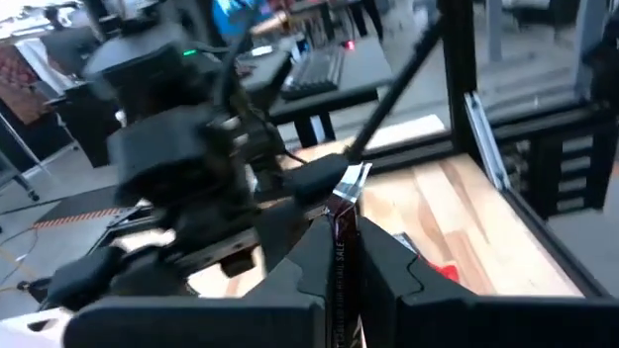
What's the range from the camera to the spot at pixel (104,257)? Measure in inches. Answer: 7.2 inches
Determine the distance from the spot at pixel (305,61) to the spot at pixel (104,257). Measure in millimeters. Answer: 1074 millimeters
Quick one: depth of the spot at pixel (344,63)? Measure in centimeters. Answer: 107.7 centimeters
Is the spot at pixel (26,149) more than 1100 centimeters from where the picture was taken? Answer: no
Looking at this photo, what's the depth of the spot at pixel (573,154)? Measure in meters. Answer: 0.533 meters
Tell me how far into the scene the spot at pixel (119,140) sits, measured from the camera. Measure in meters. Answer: 0.167 meters
